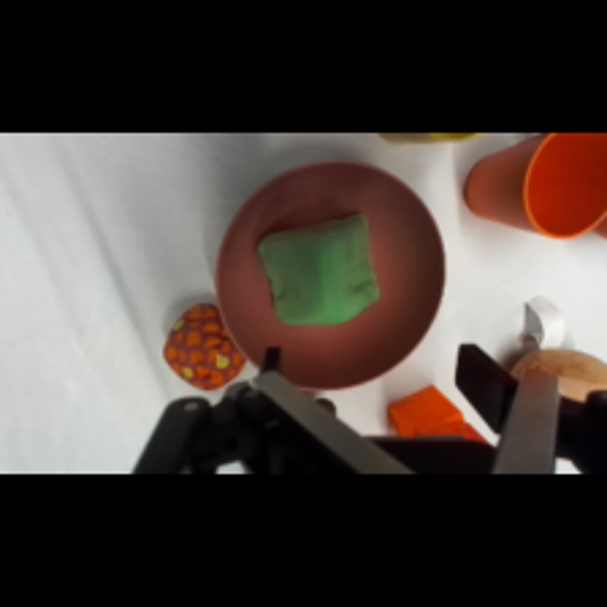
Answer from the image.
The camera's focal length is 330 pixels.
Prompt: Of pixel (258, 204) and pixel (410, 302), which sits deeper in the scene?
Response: pixel (410, 302)

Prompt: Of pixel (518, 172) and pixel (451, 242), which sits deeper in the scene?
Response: pixel (451, 242)

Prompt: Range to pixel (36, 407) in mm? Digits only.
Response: 295

